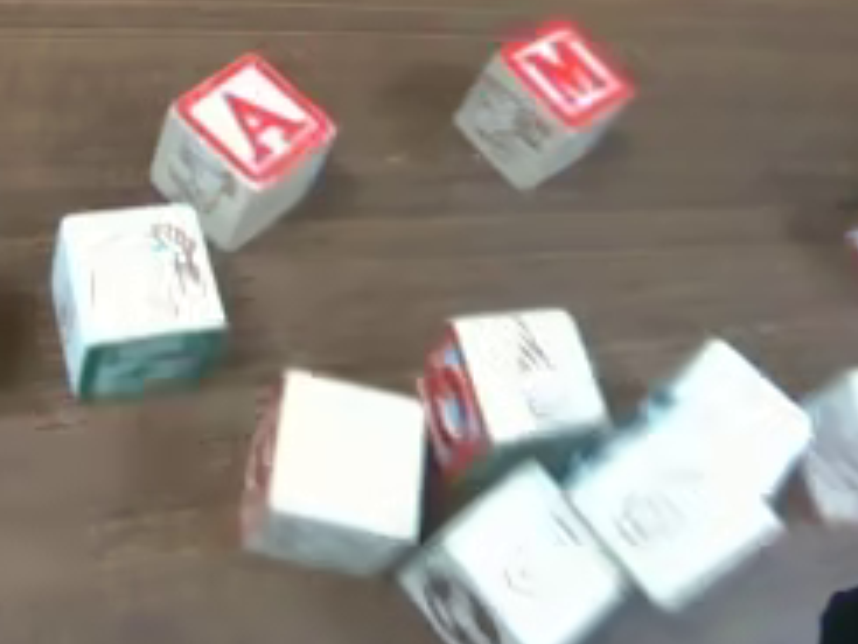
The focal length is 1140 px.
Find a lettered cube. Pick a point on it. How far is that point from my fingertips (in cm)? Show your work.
Where the fingertips would meet: at (303, 629), depth ≈ 9.5 cm
Lettered cube: at (246, 138), depth ≈ 26.9 cm
Forward = object depth − fingertip depth = 26.9 − 9.5 = 17.4 cm
Right of the fingertips ≈ -1.5 cm
Down from the fingertips ≈ -5.5 cm
Total distance = √(forward² + right² + down²) = √(17.4² + (-1.5)² + (-5.5)²) = 18.3 cm
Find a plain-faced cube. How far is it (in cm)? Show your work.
Location: (138, 288)
Opposite edges: (122, 213), (153, 385)
Apparent size = √((153 − 122)² + (385 − 213)²) = 175 px
Real size ≈ 3.9 cm
Distance from the camera = focal length × real size ÷ apparent size = 1140 × 3.9 ÷ 175 = 25.4 cm
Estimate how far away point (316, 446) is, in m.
0.231
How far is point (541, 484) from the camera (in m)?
0.239
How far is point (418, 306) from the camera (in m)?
0.294
